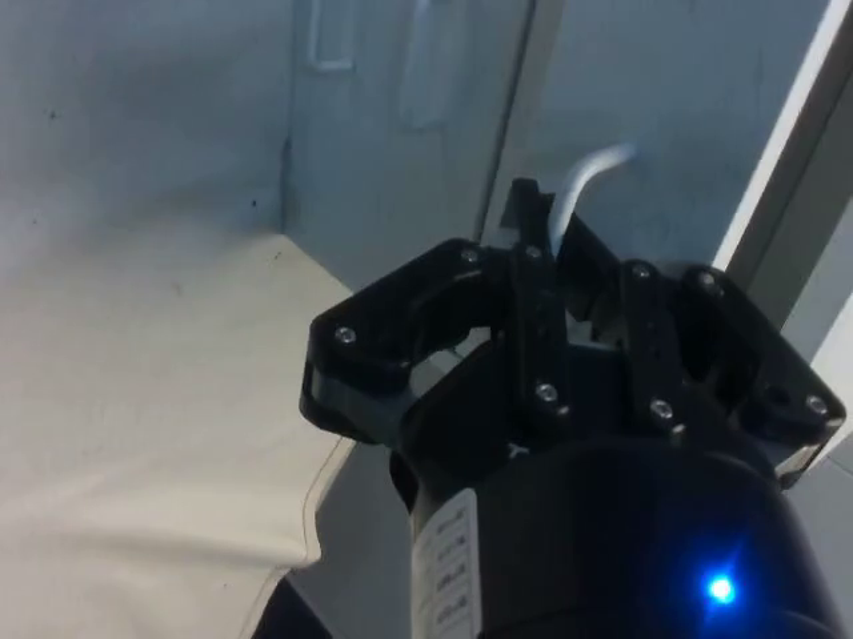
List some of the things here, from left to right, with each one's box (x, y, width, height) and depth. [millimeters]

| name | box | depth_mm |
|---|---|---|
| cream cloth | [0, 0, 348, 639] | 628 |
| grey metal cabinet | [284, 0, 252, 288] | 434 |

